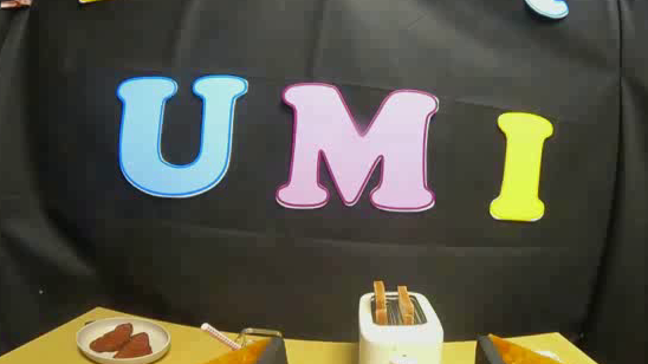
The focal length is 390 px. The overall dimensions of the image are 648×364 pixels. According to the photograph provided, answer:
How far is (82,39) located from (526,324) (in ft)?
4.738

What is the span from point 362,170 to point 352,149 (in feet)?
0.182

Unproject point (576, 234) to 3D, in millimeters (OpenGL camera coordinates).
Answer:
(633, -155, -823)

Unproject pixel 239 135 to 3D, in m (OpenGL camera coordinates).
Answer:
(-0.184, 0.114, -0.817)

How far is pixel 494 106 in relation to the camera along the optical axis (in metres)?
0.821

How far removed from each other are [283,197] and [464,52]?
564mm

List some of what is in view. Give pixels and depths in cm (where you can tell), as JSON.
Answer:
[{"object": "small plate", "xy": [122, 343], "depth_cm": 62.5}, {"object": "cup", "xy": [259, 332]}]

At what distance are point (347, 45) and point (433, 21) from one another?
0.727 ft

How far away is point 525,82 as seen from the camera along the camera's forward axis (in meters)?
0.823

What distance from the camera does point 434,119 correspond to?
81.9 cm

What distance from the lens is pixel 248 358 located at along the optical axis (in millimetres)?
126

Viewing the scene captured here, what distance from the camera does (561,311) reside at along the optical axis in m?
0.825

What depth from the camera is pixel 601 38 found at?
82.6 centimetres

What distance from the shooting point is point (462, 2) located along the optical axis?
82.3 cm

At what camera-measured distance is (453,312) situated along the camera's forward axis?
2.680ft
